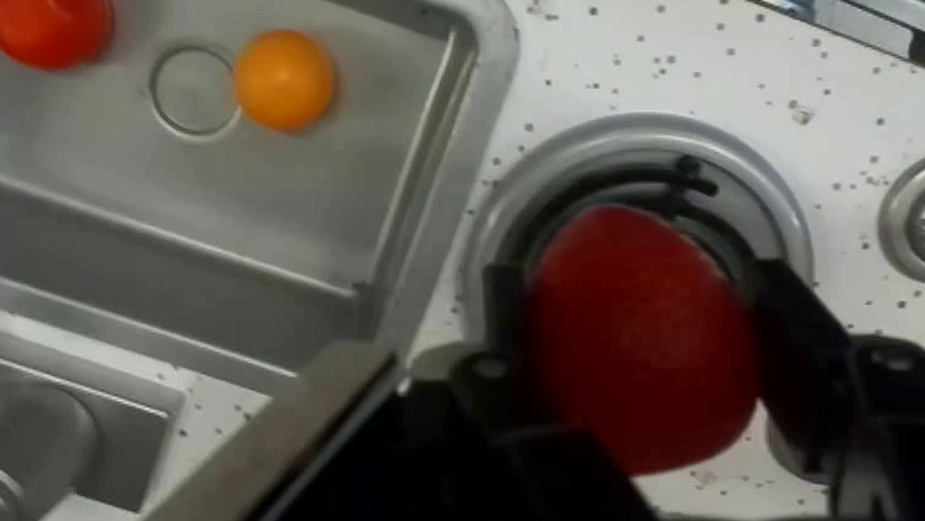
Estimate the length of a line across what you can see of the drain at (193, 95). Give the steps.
Real size ≈ 3.9 cm
Opposite edges: (186, 46), (199, 136)
Size in pixels = √((199 − 186)² + (136 − 46)²) = 91 px
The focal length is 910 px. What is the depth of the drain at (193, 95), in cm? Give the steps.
Distance from the camera = focal length × real size ÷ size in pixels = 910 × 3.9 ÷ 91 = 39.0 cm
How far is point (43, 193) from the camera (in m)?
0.404
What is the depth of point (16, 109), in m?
0.403
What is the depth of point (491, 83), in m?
0.344
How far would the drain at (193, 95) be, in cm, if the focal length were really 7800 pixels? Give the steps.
Distance from the camera = focal length × real size ÷ size in pixels = 7800 × 3.9 ÷ 91 = 334.3 cm
